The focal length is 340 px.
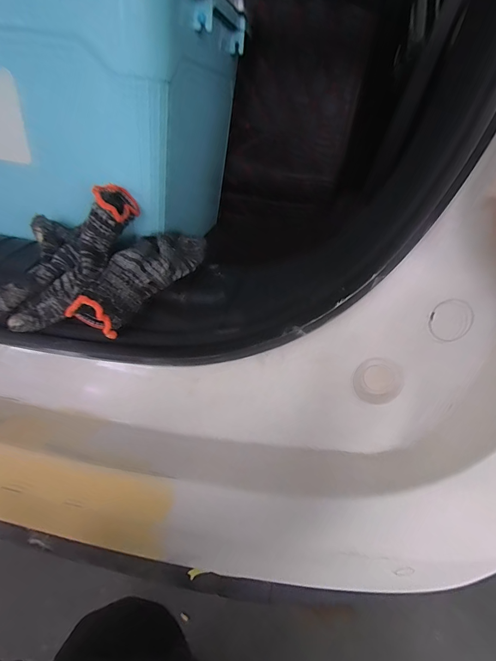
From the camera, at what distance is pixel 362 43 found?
491 millimetres

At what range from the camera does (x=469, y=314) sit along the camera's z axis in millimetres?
277

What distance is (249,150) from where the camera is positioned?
0.559m

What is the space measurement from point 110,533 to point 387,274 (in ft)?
1.160

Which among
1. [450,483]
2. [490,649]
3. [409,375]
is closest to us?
[450,483]

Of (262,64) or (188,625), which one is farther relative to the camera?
(188,625)

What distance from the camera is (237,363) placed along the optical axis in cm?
30.8

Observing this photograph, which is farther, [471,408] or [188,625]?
[188,625]

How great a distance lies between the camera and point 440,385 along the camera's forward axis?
0.957ft

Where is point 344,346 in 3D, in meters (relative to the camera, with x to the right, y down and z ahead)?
(0.083, 0.014, 0.295)

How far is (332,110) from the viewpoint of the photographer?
534 mm

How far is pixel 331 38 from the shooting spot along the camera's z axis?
0.500m

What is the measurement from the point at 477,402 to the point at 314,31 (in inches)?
21.58

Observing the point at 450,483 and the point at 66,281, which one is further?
the point at 66,281

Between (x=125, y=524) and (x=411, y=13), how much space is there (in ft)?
2.336

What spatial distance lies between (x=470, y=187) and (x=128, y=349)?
0.302 meters

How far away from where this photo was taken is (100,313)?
263 mm

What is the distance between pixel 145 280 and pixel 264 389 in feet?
0.468

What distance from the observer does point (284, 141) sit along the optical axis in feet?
1.823

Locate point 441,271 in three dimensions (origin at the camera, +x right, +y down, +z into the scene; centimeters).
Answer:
(15.3, -4.6, 27.2)

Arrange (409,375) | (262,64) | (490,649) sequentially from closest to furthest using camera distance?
(409,375) < (262,64) < (490,649)

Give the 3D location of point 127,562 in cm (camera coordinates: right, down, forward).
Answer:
(-13.4, 25.8, 38.2)

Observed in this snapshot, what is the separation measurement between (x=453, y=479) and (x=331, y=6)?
0.612m
